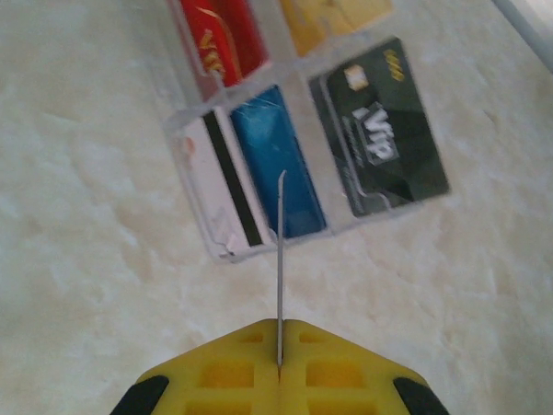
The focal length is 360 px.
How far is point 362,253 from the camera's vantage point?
0.30 metres

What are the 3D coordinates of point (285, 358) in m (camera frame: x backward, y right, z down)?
(-0.070, 0.002, 0.029)

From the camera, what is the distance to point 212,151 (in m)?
0.22

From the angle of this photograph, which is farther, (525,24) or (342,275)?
(525,24)

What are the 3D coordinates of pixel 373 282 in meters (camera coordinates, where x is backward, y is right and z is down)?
(-0.298, 0.080, 0.061)

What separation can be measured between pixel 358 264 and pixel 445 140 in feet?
0.50

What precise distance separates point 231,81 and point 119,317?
160 mm

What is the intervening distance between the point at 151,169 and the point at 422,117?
0.553 feet

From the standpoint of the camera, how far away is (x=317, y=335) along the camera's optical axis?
8.1 centimetres

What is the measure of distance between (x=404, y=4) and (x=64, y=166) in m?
0.32

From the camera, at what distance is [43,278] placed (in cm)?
21.2

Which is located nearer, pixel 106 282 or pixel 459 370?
pixel 106 282

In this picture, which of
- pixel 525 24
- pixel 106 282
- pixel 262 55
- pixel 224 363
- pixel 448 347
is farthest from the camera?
pixel 525 24

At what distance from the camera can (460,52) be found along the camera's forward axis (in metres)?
0.36

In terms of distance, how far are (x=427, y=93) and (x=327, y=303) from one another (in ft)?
0.71

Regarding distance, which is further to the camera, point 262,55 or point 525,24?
point 525,24

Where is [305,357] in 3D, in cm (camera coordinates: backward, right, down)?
(-7.1, 0.6, 2.9)

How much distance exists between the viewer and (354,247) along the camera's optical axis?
29.4 cm

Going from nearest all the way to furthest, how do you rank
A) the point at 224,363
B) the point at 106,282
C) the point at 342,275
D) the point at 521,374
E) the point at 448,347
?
the point at 224,363, the point at 106,282, the point at 342,275, the point at 448,347, the point at 521,374

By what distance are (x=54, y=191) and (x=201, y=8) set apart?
0.14 metres

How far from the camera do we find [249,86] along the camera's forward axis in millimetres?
207

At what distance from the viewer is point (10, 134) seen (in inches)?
8.30

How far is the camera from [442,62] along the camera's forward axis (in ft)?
1.14
